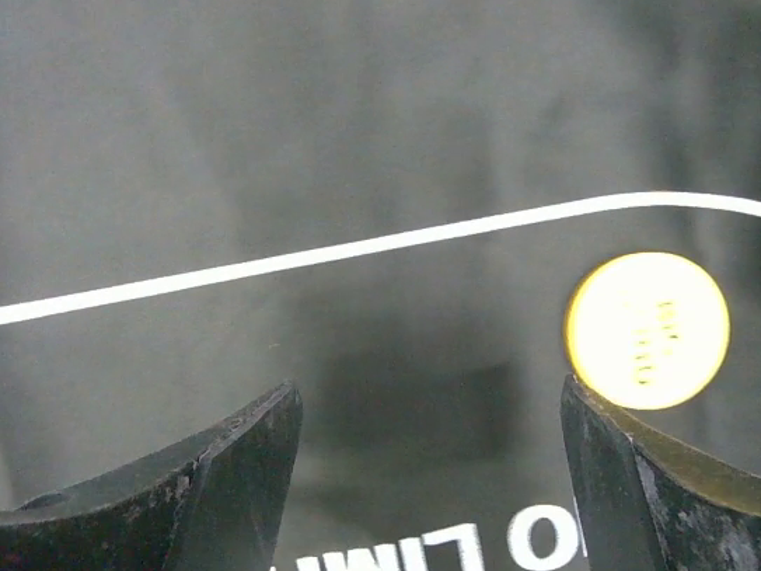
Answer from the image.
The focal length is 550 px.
Prompt: Does a 2 centimetres opening suffice to grasp the yellow button disc at pixel (648, 330) across its width? Answer yes or no.
Response: no

Prompt: How far is the yellow button disc at pixel (648, 330) from me, looking through this camera in centimeters?
Response: 17.8

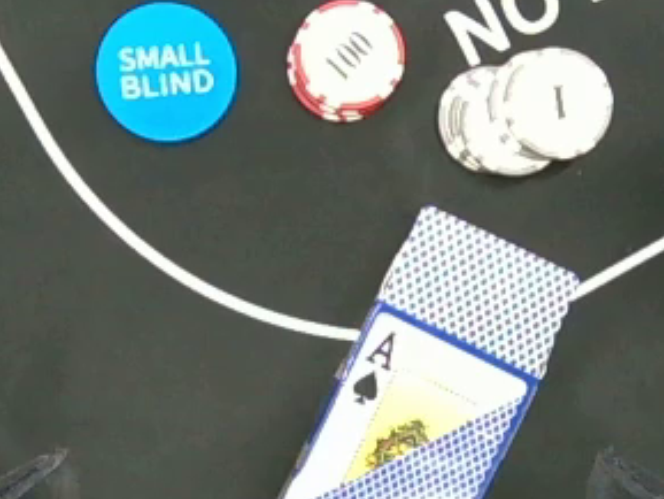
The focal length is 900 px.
Prompt: Does a 8.1 centimetres opening suffice to grasp the red chip at pixel (348, 56) across its width? Answer yes or no.
Response: yes

Prompt: How far is the blue small-blind disc at pixel (166, 70) from me, looking through this camera in centimeters?
Response: 32.8

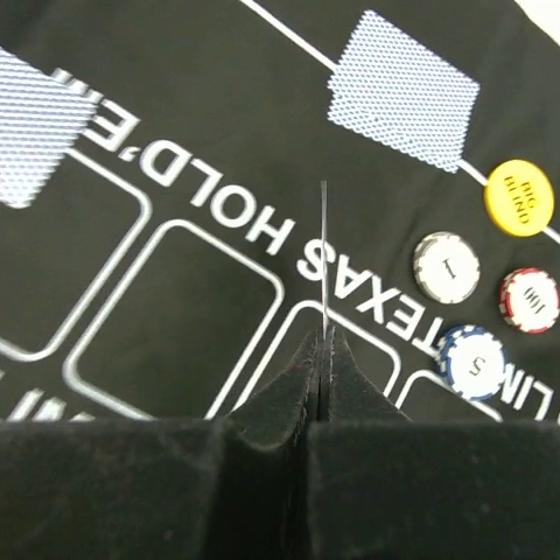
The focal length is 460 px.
Prompt: Does a 8.3 centimetres opening suffice to grasp the blue-rimmed chip at pixel (474, 359) across its width? Answer yes or no.
Response: yes

Prompt: How far is the blue-rimmed chip at pixel (474, 359) from me, looking through this camera in centimeters?
Response: 26.4

